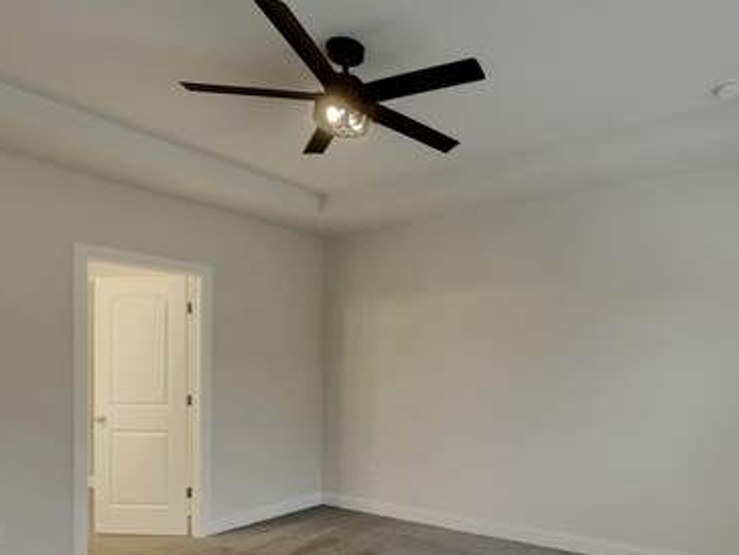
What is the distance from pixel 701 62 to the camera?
237 cm

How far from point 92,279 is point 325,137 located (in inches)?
134

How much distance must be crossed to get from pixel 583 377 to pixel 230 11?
9.32 feet

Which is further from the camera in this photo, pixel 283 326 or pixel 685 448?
pixel 283 326

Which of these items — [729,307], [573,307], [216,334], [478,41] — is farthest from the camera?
[216,334]

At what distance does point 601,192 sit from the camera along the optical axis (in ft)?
11.8

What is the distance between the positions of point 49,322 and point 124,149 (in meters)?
1.17

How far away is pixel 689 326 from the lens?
122 inches

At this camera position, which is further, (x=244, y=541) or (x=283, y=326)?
(x=283, y=326)

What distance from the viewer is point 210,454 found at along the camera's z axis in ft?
14.4

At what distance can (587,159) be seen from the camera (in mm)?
3229

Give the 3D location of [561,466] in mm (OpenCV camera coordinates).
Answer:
(1368, 1351, 3552)

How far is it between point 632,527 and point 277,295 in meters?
3.42

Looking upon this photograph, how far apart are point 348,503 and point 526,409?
201 cm

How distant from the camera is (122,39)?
8.85 feet

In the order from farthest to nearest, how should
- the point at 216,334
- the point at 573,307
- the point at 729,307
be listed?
the point at 216,334
the point at 573,307
the point at 729,307

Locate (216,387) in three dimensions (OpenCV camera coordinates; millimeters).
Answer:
(-1157, 896, 4499)

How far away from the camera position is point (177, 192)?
4.28 metres

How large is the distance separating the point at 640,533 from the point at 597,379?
106 centimetres

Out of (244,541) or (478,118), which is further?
(244,541)

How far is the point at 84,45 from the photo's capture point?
2776mm

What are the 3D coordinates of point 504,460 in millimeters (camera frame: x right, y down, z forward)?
(1026, 1395, 3864)

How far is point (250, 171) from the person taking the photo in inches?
166
